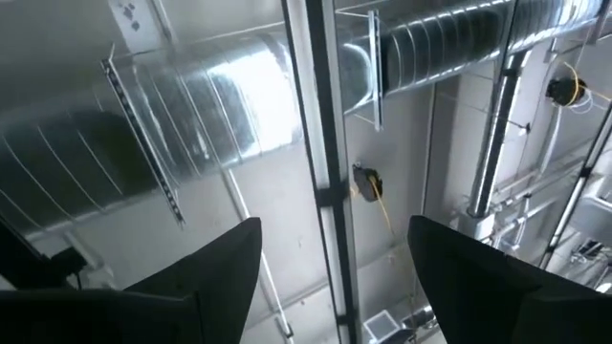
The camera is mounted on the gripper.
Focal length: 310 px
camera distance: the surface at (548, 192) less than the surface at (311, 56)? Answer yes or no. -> No.
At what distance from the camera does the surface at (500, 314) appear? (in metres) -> 0.06 m.
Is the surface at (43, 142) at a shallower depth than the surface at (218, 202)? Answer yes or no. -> Yes.
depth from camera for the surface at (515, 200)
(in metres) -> 4.53 m.
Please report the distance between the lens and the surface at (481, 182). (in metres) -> 3.78 m.
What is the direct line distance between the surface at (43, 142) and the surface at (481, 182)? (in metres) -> 4.09 m.
